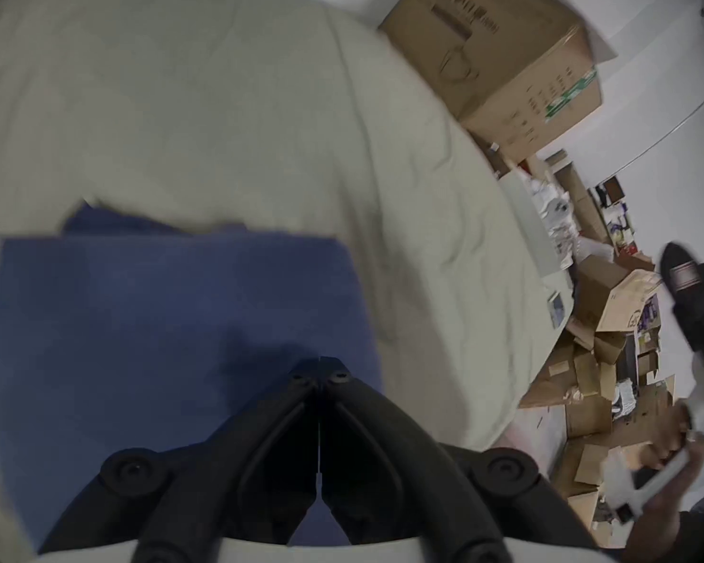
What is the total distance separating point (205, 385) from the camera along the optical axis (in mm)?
137

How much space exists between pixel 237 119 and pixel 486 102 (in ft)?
2.138

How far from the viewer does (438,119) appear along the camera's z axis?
0.520 metres

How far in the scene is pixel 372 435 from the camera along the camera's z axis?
0.223 feet

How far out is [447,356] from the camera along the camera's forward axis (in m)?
0.266

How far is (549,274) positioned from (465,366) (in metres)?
0.452

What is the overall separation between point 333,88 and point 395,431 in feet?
1.334

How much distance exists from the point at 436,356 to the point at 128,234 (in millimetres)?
277

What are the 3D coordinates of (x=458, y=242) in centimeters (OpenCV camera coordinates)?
(14.5, -4.9, 34.9)

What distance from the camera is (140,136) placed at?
0.148 m

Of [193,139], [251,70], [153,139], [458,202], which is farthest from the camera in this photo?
[458,202]

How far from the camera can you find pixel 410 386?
22.7 cm

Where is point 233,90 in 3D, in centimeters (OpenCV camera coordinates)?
(-12.1, -20.0, 21.6)

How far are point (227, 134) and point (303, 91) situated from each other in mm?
149

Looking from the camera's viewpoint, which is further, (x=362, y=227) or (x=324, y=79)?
(x=324, y=79)

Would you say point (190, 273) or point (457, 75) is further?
point (457, 75)

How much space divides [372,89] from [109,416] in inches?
21.07

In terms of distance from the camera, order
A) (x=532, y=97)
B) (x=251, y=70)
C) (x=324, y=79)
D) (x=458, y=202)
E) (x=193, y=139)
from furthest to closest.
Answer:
(x=532, y=97) → (x=458, y=202) → (x=324, y=79) → (x=251, y=70) → (x=193, y=139)

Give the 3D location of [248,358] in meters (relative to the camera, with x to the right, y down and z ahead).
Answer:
(-0.062, 0.048, 0.153)

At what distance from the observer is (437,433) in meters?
0.230

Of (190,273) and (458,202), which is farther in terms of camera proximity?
(458,202)

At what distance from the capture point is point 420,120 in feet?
1.477

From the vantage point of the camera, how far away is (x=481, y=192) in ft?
1.611
